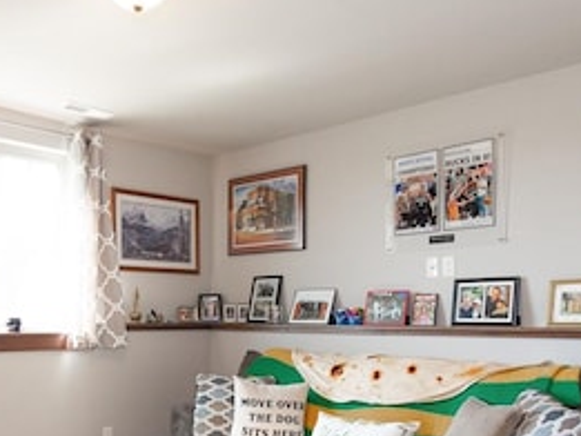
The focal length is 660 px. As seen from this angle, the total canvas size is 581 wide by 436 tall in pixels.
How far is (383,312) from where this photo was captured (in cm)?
415

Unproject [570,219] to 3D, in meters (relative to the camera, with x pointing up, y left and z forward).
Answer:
(-0.04, -1.39, 3.65)

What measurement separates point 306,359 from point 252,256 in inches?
45.5

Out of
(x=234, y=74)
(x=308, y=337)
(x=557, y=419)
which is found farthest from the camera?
(x=308, y=337)

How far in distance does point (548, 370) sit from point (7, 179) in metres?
3.16

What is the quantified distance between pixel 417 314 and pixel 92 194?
2.14 meters

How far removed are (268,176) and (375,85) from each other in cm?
128

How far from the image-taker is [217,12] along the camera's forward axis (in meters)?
2.85

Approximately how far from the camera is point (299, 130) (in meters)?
4.68

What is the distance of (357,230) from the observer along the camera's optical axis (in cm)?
440

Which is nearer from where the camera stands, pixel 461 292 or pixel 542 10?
pixel 542 10

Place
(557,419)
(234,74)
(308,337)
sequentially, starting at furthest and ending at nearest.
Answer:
1. (308,337)
2. (234,74)
3. (557,419)

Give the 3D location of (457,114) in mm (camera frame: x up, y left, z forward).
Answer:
(555, -907, 4067)

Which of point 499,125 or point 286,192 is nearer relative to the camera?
point 499,125

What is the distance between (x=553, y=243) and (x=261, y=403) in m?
1.74

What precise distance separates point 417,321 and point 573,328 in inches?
33.4

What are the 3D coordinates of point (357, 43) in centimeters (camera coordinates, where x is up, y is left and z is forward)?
(78, -28, 327)

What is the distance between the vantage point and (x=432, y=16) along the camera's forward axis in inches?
120

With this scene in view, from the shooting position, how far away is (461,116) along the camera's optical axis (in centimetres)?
405

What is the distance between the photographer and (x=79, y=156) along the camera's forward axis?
4.13m

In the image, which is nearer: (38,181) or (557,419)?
(557,419)

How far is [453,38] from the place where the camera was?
10.8 ft

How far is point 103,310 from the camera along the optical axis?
407cm
